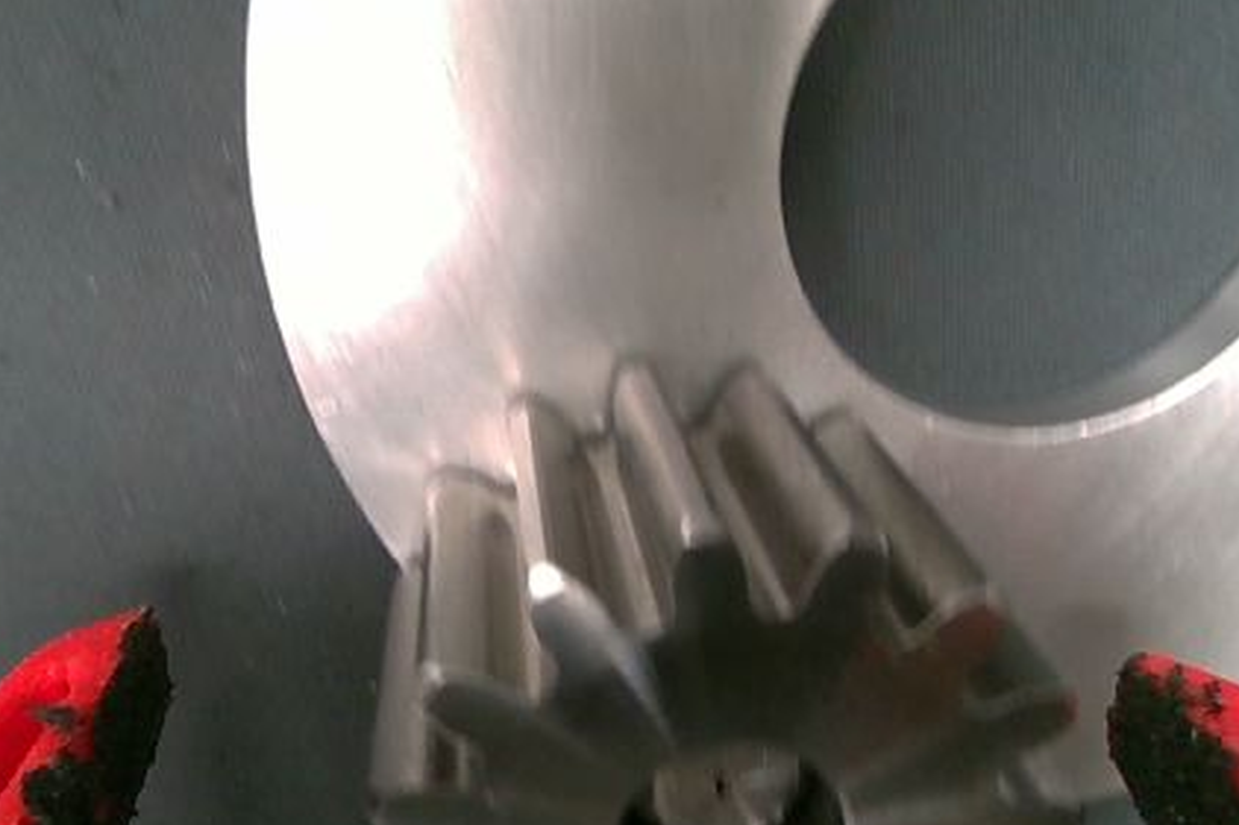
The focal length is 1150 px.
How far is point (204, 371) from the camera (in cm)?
10.5
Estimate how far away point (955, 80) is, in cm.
10.1
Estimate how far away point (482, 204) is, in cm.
9.5
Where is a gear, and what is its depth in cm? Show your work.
Location: (714, 709)
Edges: (377, 729), (1061, 729)
Size in the image = 1061 - 377 = 684 px
Actual size: about 4.8 cm
Distance = focal length * actual size / size in the image = 1150 * 4.8 / 684 = 8.1 cm
